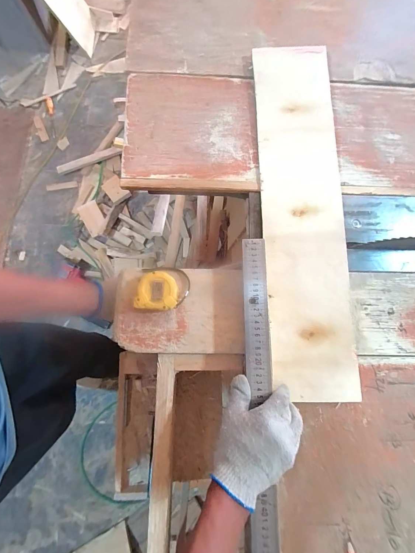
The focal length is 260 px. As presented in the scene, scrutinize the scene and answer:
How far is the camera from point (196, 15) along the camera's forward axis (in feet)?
1.913

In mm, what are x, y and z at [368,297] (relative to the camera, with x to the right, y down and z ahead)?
(289, 38, 459)

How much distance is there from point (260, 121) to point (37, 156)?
1.430 metres

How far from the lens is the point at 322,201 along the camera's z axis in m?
0.473

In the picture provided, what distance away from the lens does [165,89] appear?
0.532 metres

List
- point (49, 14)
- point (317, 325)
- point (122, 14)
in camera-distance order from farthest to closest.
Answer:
point (122, 14), point (49, 14), point (317, 325)

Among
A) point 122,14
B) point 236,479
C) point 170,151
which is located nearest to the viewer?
point 236,479

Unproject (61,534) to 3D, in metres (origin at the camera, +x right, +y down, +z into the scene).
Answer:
(-0.549, 0.974, 0.985)

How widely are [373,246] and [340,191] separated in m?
0.120

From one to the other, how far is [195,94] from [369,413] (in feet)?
2.223

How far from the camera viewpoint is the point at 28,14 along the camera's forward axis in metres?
1.476

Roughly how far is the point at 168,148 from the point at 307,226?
12.06 inches

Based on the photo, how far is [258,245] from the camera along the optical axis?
429 millimetres

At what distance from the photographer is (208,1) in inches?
23.13

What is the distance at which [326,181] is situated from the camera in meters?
0.479

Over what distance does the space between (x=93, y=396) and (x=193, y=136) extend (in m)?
1.121

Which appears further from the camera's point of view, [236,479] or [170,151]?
[170,151]

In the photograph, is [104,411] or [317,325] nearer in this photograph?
[317,325]

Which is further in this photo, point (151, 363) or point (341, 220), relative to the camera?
point (151, 363)

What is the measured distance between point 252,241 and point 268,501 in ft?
1.241

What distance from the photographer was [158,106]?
521 mm

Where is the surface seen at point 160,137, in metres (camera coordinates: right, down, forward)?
(-0.093, -0.275, 0.506)

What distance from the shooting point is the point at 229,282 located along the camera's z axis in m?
0.463
